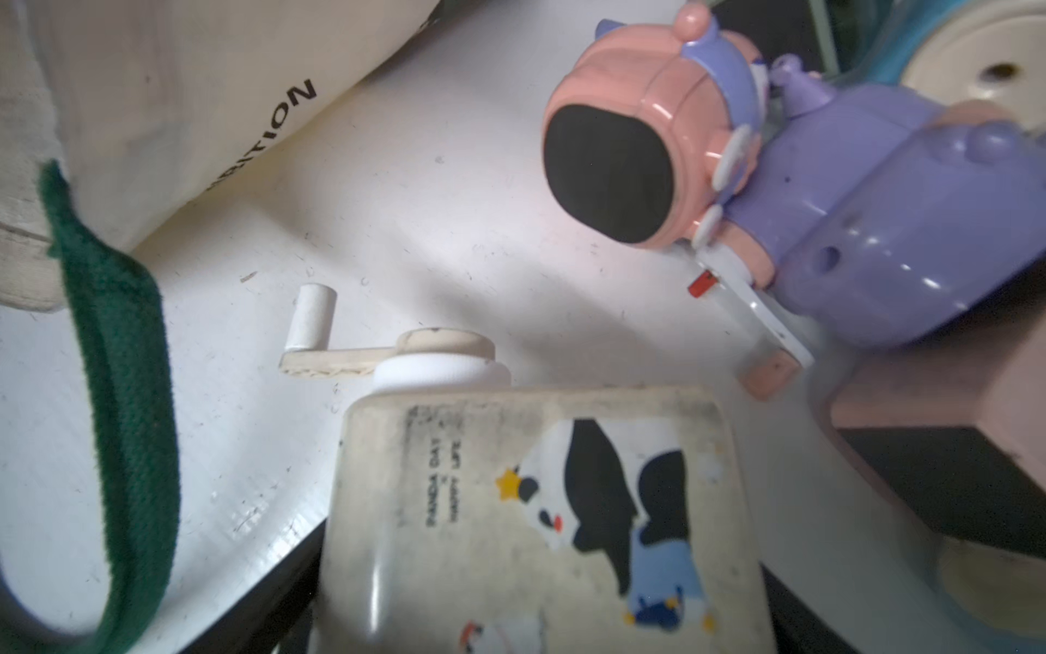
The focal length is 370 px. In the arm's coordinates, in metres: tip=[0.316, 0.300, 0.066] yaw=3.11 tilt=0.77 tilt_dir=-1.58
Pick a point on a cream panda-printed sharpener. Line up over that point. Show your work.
Cream panda-printed sharpener: pixel (537, 510)
Where the gripper would land: (522, 532)
Gap right in the picture: about 0.003 m
Gap up in the picture: about 0.010 m
Picture right, in the arm's axes = (cos(yaw), sin(yaw)) = (cos(3.11), sin(3.11)) = (-1.000, 0.032)
Picture up, in the arm's axes = (-sin(yaw), cos(yaw)) = (-0.032, -1.000)
Move = gap right * picture right + gap up * picture up = 0.003 * (-1.000, 0.032) + 0.010 * (-0.032, -1.000) = (-0.003, -0.010) m
New position = tip + move = (0.316, 0.300) + (-0.003, -0.010) = (0.313, 0.290) m
Length of the move = sqrt((-0.003)^2 + (-0.010)^2) = 0.010 m
Lined up to begin with (within 0.02 m)? 0.010 < 0.02, so yes
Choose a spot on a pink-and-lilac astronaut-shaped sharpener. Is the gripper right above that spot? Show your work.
Pink-and-lilac astronaut-shaped sharpener: pixel (821, 216)
Where the gripper would land: (522, 532)
Gap right in the picture: about 0.097 m
Gap up in the picture: about 0.088 m
Picture right, in the arm's axes = (cos(yaw), sin(yaw)) = (cos(3.11), sin(3.11)) = (-1.000, 0.032)
Picture up, in the arm's axes = (-sin(yaw), cos(yaw)) = (-0.032, -1.000)
Move = gap right * picture right + gap up * picture up = 0.097 * (-1.000, 0.032) + 0.088 * (-0.032, -1.000) = (-0.100, -0.085) m
New position = tip + move = (0.316, 0.300) + (-0.100, -0.085) = (0.216, 0.215) m
Length of the move = sqrt((-0.100)^2 + (-0.085)^2) = 0.131 m
Lined up (within 0.02 m)? 0.131 >= 0.02, so no
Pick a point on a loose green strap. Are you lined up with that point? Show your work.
Loose green strap: pixel (123, 396)
Where the gripper would land: (522, 532)
Gap right in the picture: about -0.113 m
Gap up in the picture: about 0.030 m
Picture right, in the arm's axes = (cos(yaw), sin(yaw)) = (cos(3.11), sin(3.11)) = (-1.000, 0.032)
Picture up, in the arm's axes = (-sin(yaw), cos(yaw)) = (-0.032, -1.000)
Move = gap right * picture right + gap up * picture up = -0.113 * (-1.000, 0.032) + 0.030 * (-0.032, -1.000) = (0.112, -0.034) m
New position = tip + move = (0.316, 0.300) + (0.112, -0.034) = (0.428, 0.266) m
Length of the move = sqrt(0.112^2 + (-0.034)^2) = 0.117 m
Lined up (within 0.02 m)? 0.117 >= 0.02, so no
